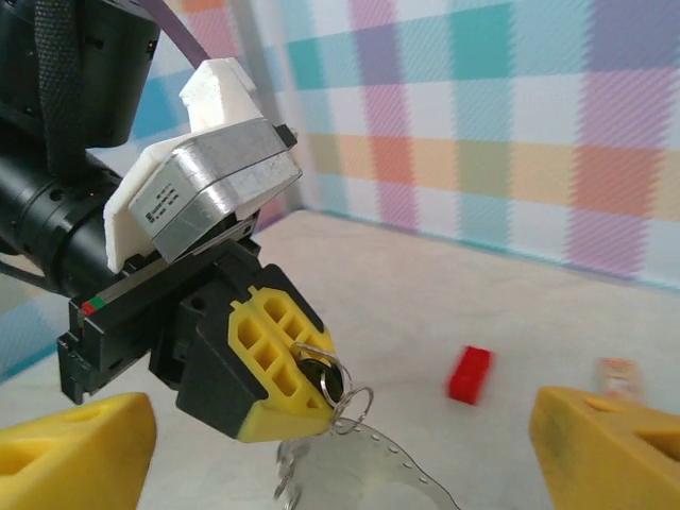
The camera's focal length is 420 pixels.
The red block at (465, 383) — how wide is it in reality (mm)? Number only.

30

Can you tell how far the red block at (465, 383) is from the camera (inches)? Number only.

16.9

